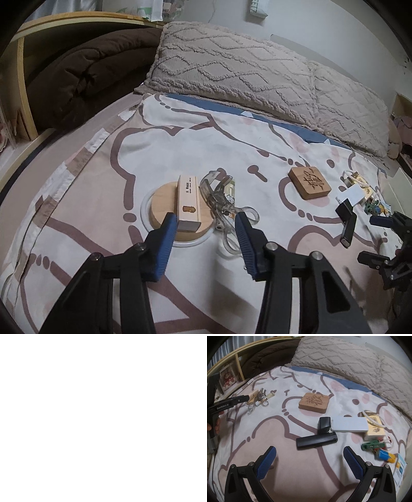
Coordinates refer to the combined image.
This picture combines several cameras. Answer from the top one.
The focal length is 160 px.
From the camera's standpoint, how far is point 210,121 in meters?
0.306

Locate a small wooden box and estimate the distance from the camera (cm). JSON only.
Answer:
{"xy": [189, 203], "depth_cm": 13.7}

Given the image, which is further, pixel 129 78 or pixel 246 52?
pixel 246 52

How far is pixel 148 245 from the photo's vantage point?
0.077 m

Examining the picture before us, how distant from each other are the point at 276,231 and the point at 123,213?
0.172 meters

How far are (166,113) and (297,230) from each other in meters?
0.300

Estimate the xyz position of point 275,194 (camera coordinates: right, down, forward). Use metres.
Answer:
(0.101, 0.025, 0.208)

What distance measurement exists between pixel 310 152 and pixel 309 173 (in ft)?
0.361

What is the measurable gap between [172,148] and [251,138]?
163mm

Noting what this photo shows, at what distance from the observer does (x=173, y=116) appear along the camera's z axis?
289 mm

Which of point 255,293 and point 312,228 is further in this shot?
point 312,228

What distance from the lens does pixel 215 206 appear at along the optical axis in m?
0.159

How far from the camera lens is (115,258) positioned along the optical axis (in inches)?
2.52

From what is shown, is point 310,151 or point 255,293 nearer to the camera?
point 255,293

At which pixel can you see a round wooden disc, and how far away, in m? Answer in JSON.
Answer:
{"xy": [164, 206], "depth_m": 0.151}

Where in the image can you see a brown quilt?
(85,64)

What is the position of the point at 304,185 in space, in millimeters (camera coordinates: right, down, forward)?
(162, 14, 220)

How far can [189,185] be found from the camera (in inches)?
5.98

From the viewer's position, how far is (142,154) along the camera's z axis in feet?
0.695

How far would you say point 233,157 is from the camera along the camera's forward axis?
250mm
